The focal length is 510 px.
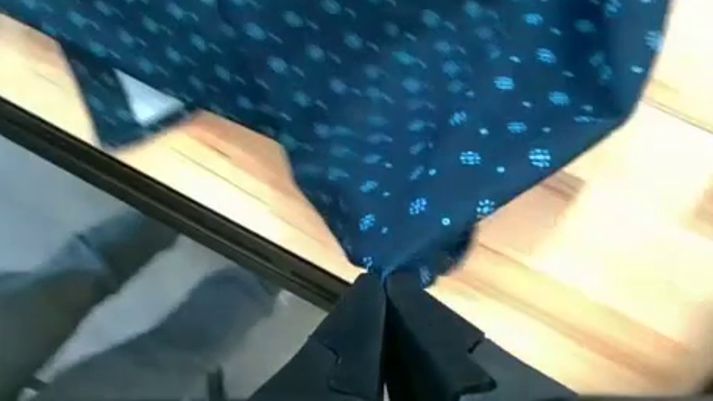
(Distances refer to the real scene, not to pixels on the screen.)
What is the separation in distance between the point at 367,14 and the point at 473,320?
144mm

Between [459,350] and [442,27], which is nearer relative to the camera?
[459,350]

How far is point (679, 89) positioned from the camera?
0.19m

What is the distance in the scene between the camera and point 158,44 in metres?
0.22

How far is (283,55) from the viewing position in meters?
0.21

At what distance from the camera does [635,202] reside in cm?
20.4

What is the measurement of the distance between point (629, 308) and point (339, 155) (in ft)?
0.46

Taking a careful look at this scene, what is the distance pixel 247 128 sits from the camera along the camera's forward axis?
0.23 metres

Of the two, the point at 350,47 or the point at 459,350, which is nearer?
the point at 459,350

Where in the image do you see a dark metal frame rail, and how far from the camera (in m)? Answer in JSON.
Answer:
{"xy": [142, 195], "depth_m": 0.259}

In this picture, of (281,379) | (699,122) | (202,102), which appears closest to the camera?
(281,379)

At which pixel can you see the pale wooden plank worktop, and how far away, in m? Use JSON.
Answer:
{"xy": [610, 253], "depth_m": 0.213}

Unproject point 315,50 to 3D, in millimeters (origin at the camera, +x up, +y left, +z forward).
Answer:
(62, 17, 211)

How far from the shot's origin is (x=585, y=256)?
0.708 ft

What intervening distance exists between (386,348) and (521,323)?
0.17m

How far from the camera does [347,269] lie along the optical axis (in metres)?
0.24

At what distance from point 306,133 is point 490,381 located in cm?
17.2

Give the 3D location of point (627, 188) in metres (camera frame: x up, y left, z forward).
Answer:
(0.005, -0.106, 0.202)

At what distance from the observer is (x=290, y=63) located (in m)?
0.21
